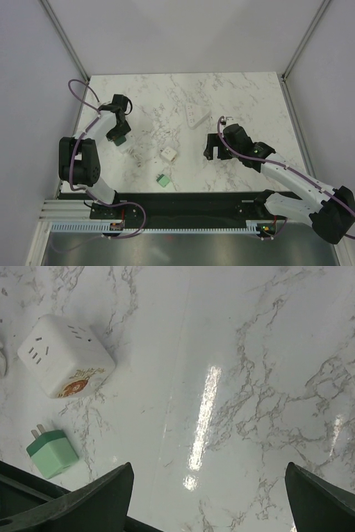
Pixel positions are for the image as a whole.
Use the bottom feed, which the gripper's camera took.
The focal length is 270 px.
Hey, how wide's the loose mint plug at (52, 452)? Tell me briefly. About 4.6 cm, judging by the image.
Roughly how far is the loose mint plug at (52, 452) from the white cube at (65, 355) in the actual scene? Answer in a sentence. I'd say 12.2 cm.
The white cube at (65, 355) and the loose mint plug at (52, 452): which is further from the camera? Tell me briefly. The loose mint plug, I'd say.
